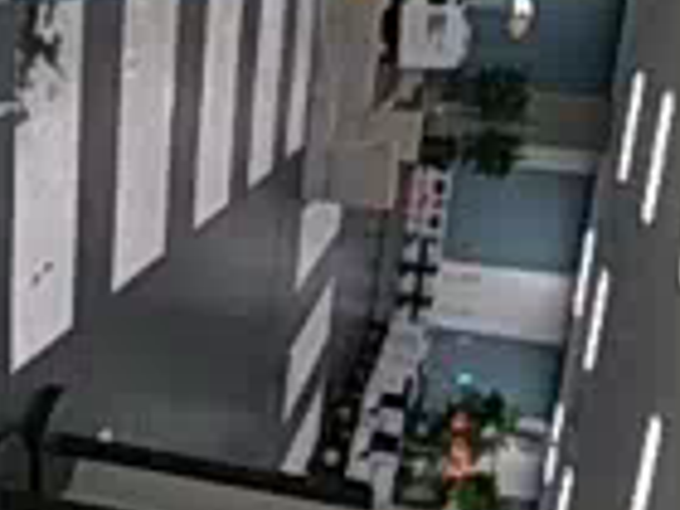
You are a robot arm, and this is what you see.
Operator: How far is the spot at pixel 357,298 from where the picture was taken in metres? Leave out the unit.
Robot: 7.94
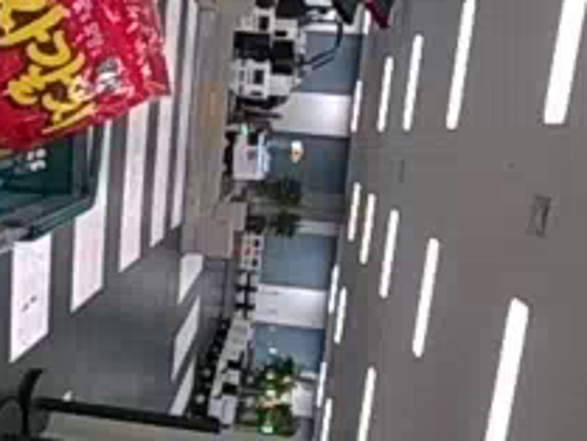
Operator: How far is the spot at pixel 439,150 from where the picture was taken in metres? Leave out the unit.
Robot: 6.90
